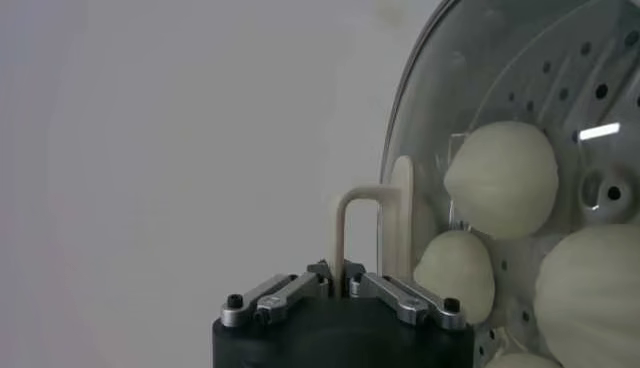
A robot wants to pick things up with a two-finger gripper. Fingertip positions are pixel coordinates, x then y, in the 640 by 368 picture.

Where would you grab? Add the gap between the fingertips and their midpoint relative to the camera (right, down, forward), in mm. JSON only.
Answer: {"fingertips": [[483, 240], [492, 114]], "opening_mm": 89, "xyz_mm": [117, -5, 230]}

